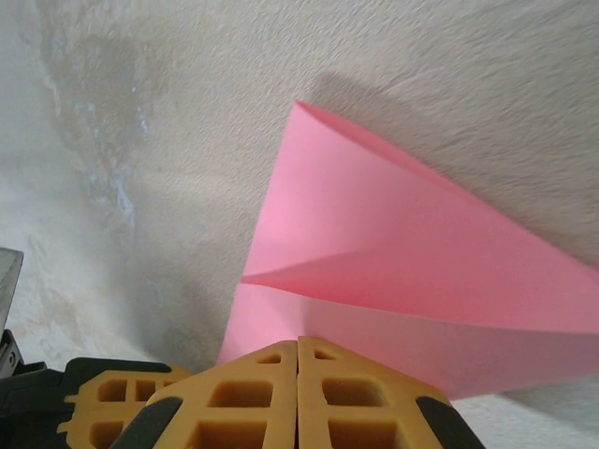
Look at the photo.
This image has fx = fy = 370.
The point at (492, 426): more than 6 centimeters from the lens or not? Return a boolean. True
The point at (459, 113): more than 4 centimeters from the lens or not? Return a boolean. True
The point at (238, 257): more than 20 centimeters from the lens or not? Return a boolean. False
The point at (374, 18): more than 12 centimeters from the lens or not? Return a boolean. False
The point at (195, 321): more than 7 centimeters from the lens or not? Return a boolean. True
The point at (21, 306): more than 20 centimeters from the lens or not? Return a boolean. True
